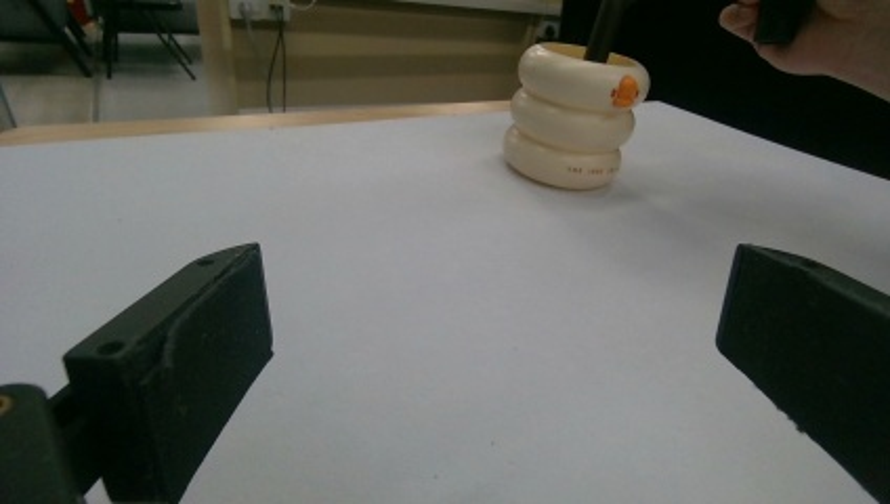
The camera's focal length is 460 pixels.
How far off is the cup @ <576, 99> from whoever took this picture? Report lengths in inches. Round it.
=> 13
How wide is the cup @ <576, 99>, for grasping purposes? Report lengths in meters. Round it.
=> 0.10
